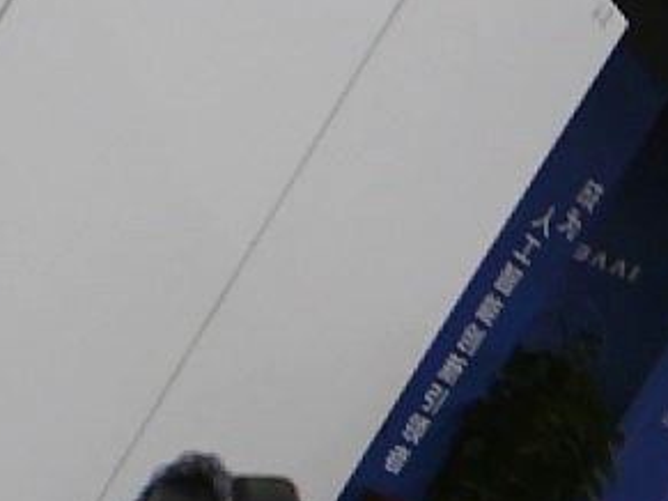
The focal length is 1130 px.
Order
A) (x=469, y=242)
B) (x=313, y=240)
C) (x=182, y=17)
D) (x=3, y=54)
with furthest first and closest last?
(x=469, y=242), (x=313, y=240), (x=182, y=17), (x=3, y=54)

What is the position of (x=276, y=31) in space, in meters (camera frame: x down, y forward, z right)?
(-0.233, 1.206, -0.061)

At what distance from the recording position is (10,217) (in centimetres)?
108.4

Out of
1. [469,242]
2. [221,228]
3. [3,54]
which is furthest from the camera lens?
[469,242]

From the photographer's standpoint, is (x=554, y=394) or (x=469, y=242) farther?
(x=554, y=394)

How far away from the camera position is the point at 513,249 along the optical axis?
210.88 inches

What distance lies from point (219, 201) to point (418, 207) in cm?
30.6

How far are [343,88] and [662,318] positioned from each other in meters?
4.551

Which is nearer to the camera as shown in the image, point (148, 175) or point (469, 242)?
point (148, 175)

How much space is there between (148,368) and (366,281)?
316mm

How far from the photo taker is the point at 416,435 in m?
5.445

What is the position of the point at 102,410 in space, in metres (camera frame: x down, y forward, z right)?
(0.178, 1.238, -0.257)

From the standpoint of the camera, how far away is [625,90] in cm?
540.4

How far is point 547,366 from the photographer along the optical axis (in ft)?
18.350

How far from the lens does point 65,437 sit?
1.221 m

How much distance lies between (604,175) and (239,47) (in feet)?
14.935

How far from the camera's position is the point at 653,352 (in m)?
5.542

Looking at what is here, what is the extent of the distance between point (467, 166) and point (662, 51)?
14.273 ft

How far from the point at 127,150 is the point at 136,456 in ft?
1.221

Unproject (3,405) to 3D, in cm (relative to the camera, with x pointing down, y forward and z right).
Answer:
(16.2, 115.4, -34.4)

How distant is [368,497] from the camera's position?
5.447 metres

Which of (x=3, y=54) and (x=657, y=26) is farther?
(x=657, y=26)

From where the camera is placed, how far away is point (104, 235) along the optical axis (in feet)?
3.803
